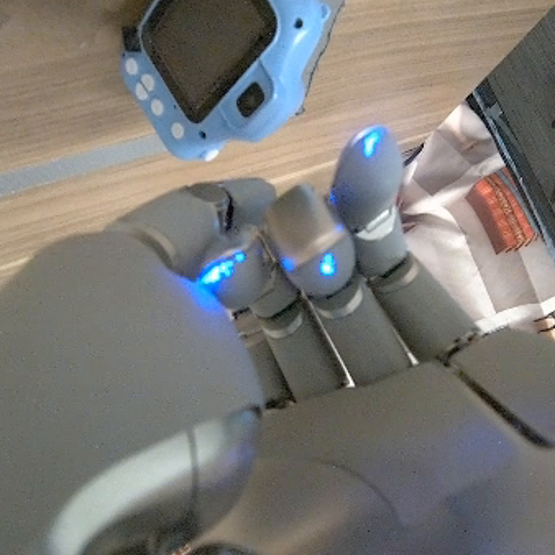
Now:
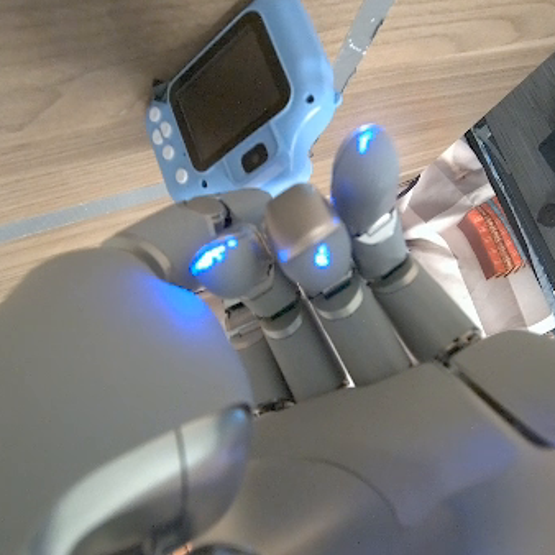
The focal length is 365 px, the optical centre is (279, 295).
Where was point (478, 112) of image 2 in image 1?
[484, 67]
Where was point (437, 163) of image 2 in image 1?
[442, 132]
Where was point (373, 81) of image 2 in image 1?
[365, 19]
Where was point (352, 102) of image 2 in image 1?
[344, 45]
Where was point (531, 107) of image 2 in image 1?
[543, 82]
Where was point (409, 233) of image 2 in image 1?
[415, 210]
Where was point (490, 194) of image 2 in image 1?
[499, 164]
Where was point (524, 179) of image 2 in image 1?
[536, 156]
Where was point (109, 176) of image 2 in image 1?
[79, 127]
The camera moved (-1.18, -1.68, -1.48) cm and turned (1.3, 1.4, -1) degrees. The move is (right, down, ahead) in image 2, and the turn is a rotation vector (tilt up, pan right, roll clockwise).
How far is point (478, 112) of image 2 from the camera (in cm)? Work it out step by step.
Same point in image 1: (484, 67)
Lens distortion: small, but non-square pixels can throw off triangulation
Depth ~ 35.1 cm
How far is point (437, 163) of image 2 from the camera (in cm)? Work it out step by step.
Same point in image 1: (442, 132)
Lens distortion: small, but non-square pixels can throw off triangulation
Depth ~ 58.1 cm
